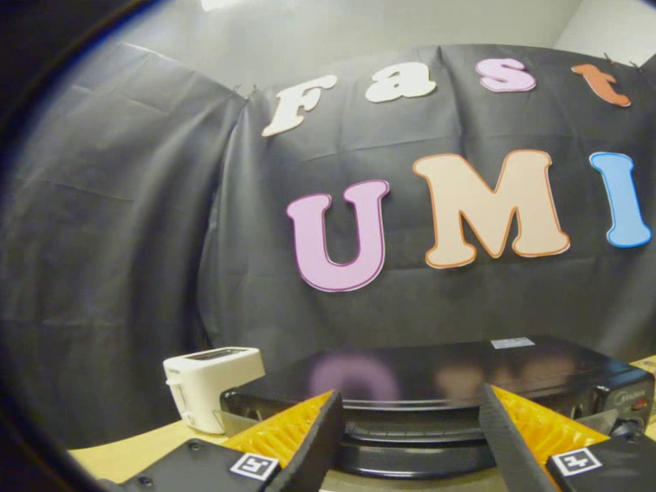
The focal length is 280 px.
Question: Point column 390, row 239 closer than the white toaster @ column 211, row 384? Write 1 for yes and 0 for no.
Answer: 0

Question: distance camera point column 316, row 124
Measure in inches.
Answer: 37

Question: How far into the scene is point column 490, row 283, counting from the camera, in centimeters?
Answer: 58

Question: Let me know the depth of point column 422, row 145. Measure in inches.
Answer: 29

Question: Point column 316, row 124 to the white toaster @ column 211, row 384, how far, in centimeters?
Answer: 93

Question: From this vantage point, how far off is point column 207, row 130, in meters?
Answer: 1.06

